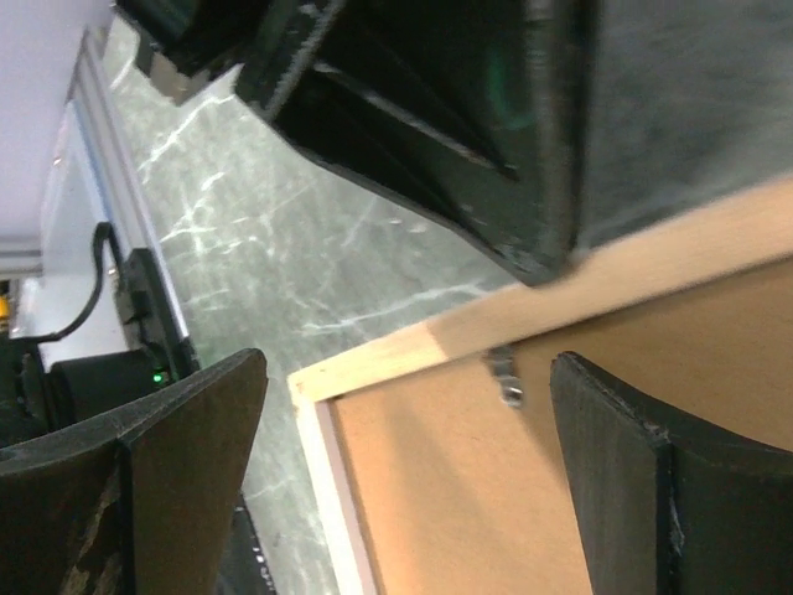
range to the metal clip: 7 inches
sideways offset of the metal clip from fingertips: 1 inch to the right
